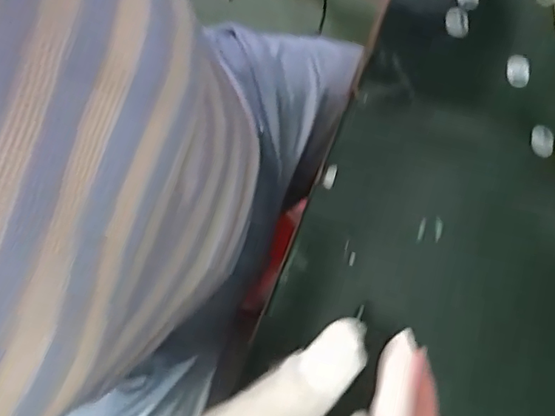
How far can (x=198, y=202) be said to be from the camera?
344 mm

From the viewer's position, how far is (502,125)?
0.332 m

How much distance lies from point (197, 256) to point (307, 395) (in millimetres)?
165

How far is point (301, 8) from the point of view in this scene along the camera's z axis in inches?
46.53

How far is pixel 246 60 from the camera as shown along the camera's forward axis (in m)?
0.535

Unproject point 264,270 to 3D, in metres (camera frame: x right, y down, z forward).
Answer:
(-0.010, 0.060, 0.523)

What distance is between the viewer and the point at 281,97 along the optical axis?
50.9 cm

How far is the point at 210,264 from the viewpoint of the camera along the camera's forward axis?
37.9 cm

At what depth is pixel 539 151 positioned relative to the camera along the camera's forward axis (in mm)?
321

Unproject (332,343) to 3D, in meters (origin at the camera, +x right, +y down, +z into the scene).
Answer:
(0.025, 0.057, 0.223)

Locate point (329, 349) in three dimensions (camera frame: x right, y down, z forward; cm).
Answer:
(2.4, 6.0, 22.2)

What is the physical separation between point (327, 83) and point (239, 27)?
0.378ft

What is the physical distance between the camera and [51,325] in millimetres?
218

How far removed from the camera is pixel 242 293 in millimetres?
503

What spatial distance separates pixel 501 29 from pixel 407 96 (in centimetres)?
9.4

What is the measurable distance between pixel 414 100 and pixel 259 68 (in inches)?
9.06

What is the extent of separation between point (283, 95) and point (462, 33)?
0.211m
